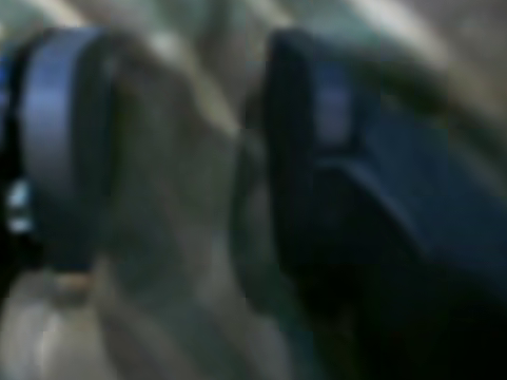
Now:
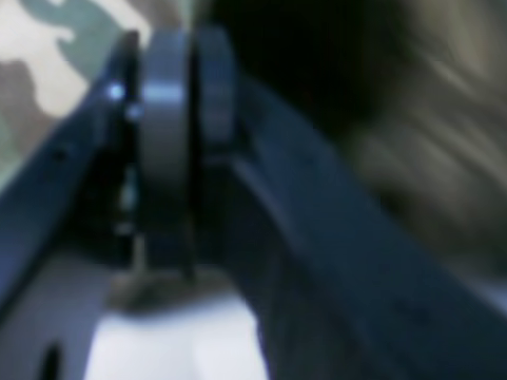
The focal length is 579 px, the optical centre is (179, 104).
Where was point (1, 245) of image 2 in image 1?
on the gripper
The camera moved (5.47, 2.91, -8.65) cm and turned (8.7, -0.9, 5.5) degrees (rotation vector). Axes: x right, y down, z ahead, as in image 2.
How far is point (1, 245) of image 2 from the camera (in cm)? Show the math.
Match in image 1: it moves with the camera, so can't triangulate
Depth: about 6.7 cm
